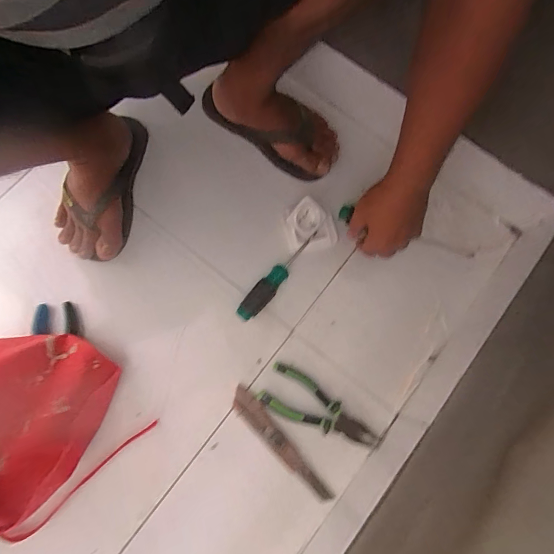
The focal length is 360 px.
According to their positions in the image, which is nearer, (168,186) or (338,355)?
(338,355)

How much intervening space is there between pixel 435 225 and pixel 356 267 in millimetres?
145

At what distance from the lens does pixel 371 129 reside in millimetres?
627

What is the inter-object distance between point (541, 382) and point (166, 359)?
1.481ft

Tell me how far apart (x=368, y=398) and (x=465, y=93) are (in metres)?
0.392

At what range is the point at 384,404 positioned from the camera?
0.516m

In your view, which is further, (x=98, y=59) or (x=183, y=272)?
(x=183, y=272)

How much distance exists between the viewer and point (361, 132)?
0.640 meters

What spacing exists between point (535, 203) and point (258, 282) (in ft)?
1.398

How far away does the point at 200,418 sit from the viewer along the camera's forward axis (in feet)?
1.671

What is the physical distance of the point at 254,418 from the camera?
505mm

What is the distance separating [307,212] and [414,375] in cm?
29.3

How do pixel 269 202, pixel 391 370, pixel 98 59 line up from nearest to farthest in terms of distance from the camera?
pixel 98 59 → pixel 391 370 → pixel 269 202

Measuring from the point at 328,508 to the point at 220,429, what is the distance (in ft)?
0.581

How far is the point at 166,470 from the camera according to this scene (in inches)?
19.21

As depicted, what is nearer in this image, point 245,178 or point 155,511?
point 155,511

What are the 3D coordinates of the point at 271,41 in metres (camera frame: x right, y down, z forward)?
(-0.006, -0.279, 0.428)

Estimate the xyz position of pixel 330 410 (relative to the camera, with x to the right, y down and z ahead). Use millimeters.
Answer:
(75, 187, 505)

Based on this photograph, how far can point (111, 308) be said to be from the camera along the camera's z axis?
549 mm

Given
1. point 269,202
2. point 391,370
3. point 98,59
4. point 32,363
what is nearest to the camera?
point 98,59

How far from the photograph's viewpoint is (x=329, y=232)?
57.3cm

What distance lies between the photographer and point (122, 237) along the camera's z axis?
0.558 meters

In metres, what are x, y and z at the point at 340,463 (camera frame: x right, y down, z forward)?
(0.088, 0.258, 0.501)
